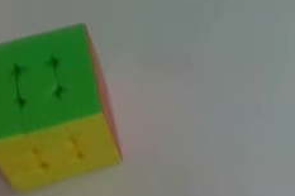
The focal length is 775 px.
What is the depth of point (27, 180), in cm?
37.7
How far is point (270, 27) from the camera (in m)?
0.447
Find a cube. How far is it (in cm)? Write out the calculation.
Position in the image: (46, 104)
Edge pixels: (25, 38), (60, 178)
Apparent size = sqrt((60 - 25)**2 + (178 - 38)**2) = 144 px
True size ~ 7.1 cm
Distance = focal length * true size / apparent size = 775 * 7.1 / 144 = 38.2 cm
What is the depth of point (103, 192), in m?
0.388
